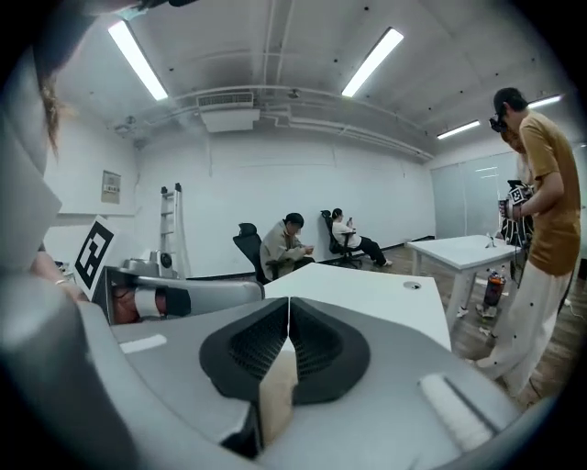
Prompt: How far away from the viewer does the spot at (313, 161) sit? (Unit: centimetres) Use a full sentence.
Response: Measured from the camera, the spot at (313, 161) is 256 cm away.

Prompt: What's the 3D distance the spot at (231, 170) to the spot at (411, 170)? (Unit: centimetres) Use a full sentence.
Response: The Euclidean distance from the spot at (231, 170) to the spot at (411, 170) measures 473 cm.

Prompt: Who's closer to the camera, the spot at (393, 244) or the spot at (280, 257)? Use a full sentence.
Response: Measured from the camera, the closer of the spot at (393, 244) and the spot at (280, 257) is the spot at (280, 257).

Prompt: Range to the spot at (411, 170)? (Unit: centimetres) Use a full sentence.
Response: The spot at (411, 170) has a depth from the camera of 314 cm.

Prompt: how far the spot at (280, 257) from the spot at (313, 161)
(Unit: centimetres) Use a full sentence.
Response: A straight line from the spot at (280, 257) to the spot at (313, 161) would be 215 cm long.

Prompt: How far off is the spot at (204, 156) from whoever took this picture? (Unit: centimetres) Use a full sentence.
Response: The estimated depth of the spot at (204, 156) from the camera is 215 cm.

